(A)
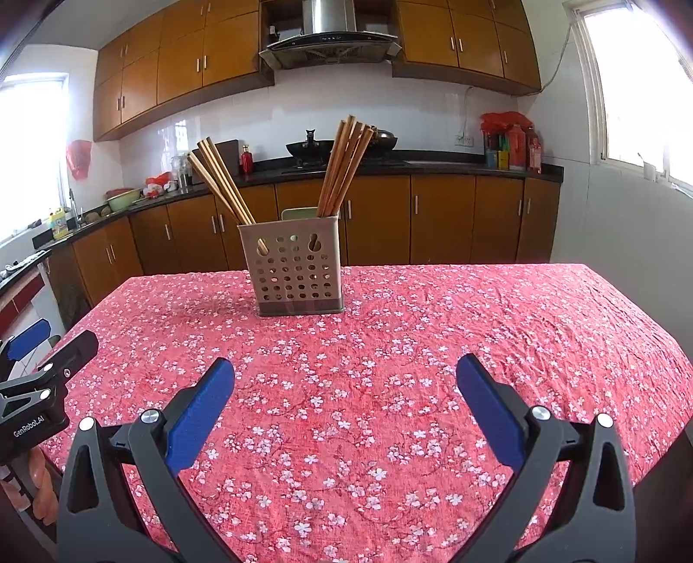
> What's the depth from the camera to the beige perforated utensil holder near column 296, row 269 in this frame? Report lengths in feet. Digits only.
1.2
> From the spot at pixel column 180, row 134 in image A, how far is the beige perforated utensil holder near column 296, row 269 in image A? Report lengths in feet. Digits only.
7.4
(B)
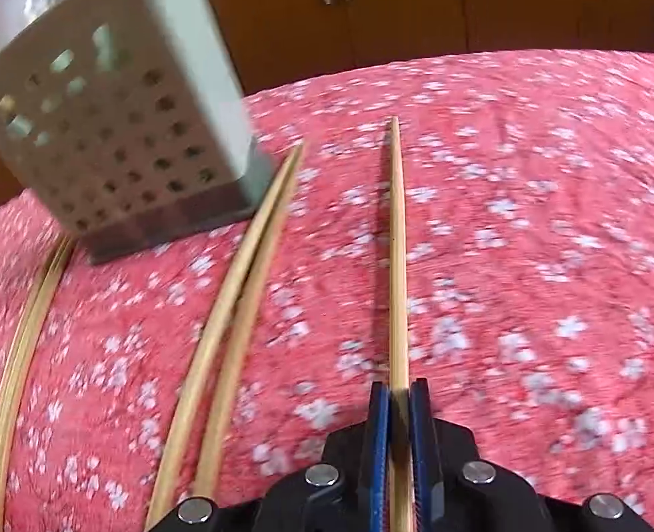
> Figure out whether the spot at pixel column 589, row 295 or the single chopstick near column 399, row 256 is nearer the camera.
spot at pixel column 589, row 295
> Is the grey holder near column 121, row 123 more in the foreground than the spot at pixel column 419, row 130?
Yes.
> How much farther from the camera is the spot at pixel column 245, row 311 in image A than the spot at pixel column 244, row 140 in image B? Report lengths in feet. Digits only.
0.7
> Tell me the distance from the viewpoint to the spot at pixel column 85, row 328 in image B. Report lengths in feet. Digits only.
0.7
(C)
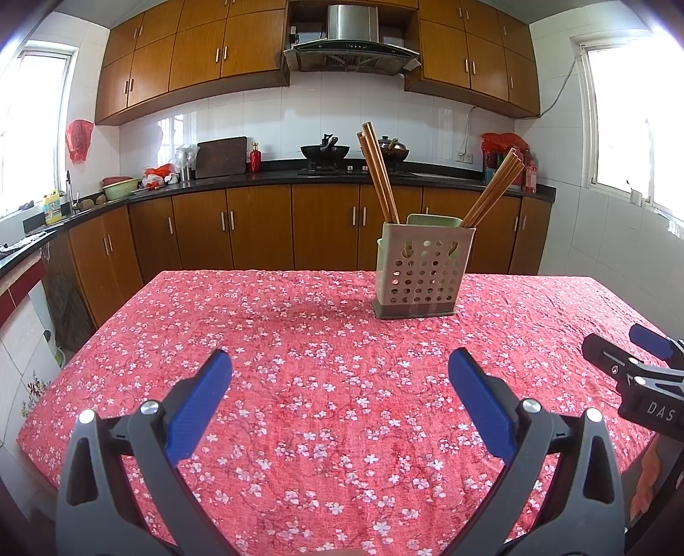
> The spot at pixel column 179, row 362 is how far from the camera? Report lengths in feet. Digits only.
0.9
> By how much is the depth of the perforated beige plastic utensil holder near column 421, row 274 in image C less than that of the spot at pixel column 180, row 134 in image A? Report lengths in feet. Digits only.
4.4
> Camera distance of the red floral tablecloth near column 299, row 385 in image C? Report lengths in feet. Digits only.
0.9
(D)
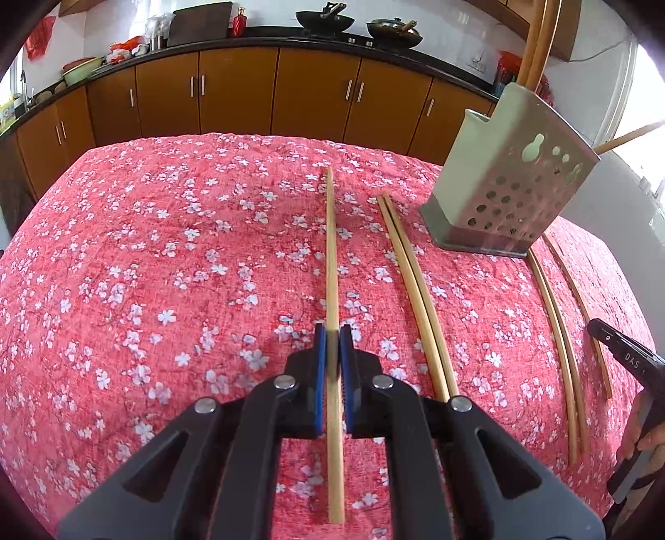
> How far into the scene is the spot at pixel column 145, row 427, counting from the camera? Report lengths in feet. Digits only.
0.3
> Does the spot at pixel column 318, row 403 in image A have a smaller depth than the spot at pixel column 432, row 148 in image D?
Yes.
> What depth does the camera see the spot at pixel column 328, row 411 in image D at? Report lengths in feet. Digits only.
0.3
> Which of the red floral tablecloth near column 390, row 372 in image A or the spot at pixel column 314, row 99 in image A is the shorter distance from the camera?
red floral tablecloth near column 390, row 372 in image A
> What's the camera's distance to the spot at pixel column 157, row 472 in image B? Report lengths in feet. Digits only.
0.4
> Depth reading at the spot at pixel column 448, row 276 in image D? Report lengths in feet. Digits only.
0.6
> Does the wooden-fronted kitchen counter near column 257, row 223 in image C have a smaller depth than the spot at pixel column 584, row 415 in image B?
No.
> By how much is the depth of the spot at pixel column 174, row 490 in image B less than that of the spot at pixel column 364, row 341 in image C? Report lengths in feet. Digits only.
0.7
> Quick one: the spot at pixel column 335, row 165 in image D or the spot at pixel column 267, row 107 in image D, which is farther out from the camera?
spot at pixel column 267, row 107 in image D
